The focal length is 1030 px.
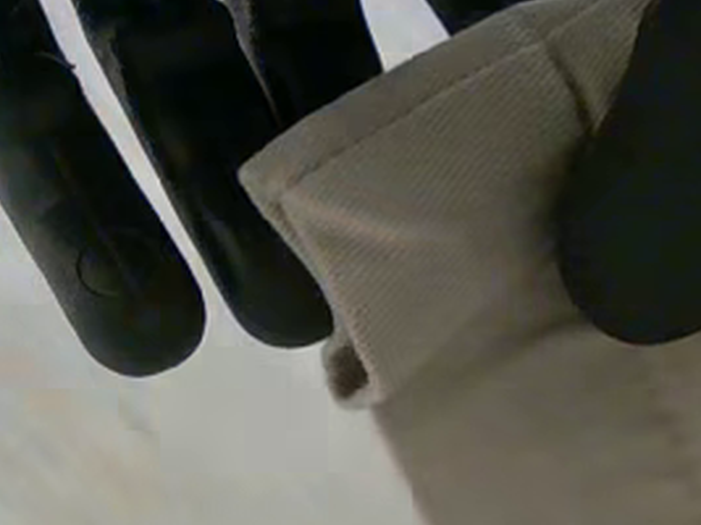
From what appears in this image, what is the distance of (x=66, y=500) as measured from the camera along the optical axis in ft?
2.013

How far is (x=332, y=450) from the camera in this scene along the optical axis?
59.2cm

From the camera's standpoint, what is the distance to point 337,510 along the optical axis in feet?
1.891

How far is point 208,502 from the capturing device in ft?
1.949

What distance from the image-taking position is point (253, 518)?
585mm

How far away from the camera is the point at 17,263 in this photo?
0.687 m

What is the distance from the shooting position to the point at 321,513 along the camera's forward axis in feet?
1.895

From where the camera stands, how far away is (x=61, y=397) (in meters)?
0.641

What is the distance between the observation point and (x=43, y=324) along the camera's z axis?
66.4cm
